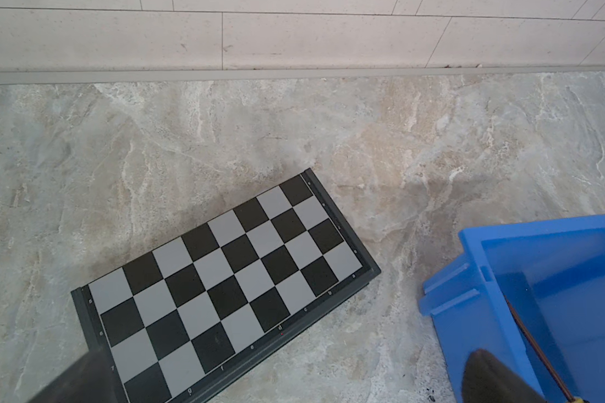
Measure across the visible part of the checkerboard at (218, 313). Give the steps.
Physical span ≈ 12.2 cm
Edges: (169, 241), (254, 365)
Span in pixels = sqrt((254 - 169)^2 + (365 - 241)^2) = 150 px
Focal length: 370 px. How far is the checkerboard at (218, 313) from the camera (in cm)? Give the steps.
Distance = focal length * physical span / span in pixels = 370 * 12.2 / 150 = 30.1 cm
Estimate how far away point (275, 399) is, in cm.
31.5
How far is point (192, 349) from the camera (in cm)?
29.6
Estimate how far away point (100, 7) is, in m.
0.430
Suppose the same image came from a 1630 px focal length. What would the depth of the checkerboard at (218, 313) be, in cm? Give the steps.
Distance = focal length * physical span / span in pixels = 1630 * 12.2 / 150 = 132.6 cm
